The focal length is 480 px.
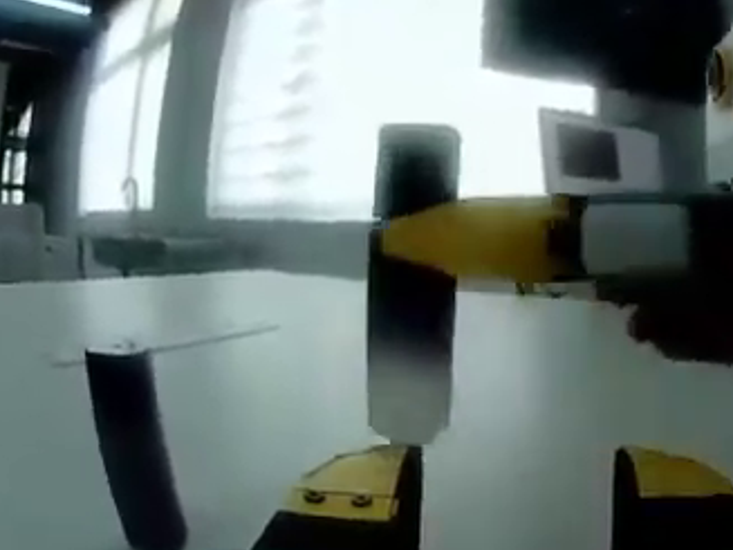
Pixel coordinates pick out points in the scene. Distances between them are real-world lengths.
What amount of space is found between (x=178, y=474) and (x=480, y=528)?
172mm

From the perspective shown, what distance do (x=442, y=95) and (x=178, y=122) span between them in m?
1.777

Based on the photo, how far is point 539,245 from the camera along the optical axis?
135 mm

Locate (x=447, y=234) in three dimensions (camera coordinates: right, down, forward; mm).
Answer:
(26, -13, 151)

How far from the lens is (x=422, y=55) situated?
1.417 metres

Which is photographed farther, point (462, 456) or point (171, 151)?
point (171, 151)

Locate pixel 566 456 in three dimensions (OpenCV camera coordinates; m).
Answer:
(0.115, 0.113, 0.254)

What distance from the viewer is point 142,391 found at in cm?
16.0

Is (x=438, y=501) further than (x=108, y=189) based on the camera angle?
No

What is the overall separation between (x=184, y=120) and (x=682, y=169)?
2.428 meters

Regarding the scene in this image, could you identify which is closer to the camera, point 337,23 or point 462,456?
point 462,456

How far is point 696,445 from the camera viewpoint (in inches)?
8.97

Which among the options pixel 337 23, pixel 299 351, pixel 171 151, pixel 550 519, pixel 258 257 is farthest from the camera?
pixel 171 151

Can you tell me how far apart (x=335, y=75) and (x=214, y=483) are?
166.8 centimetres

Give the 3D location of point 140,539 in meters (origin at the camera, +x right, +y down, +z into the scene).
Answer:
(-0.104, 0.108, 0.161)

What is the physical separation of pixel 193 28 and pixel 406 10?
161.2 centimetres

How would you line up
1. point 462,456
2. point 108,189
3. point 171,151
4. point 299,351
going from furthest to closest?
1. point 108,189
2. point 171,151
3. point 299,351
4. point 462,456

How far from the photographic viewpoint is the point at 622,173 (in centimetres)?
90.4

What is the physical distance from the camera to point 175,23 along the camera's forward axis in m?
2.575

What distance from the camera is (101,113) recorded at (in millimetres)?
3368

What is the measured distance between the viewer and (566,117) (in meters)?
0.907

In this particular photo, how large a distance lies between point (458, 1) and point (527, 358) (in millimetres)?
1278

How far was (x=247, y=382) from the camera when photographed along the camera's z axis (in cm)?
41.5
